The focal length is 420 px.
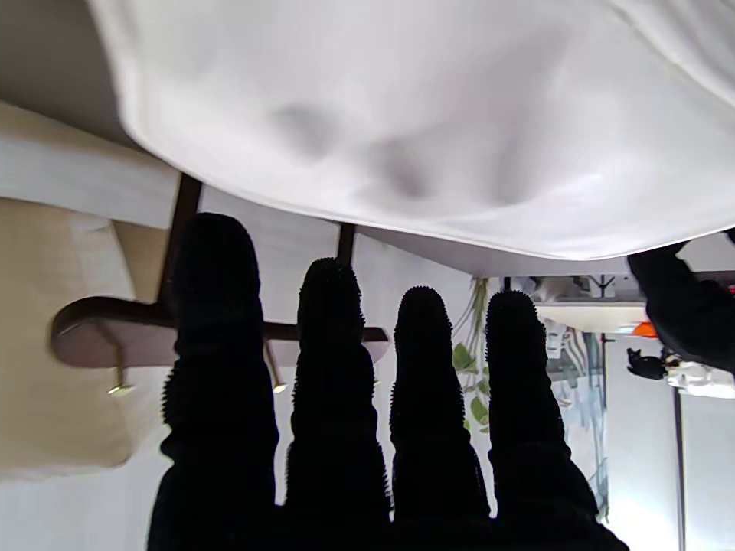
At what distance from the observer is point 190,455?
7.2 cm

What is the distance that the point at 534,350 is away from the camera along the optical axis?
0.372ft

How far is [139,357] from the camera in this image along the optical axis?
266mm

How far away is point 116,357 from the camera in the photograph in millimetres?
259

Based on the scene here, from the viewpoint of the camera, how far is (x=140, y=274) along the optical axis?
44.7 cm
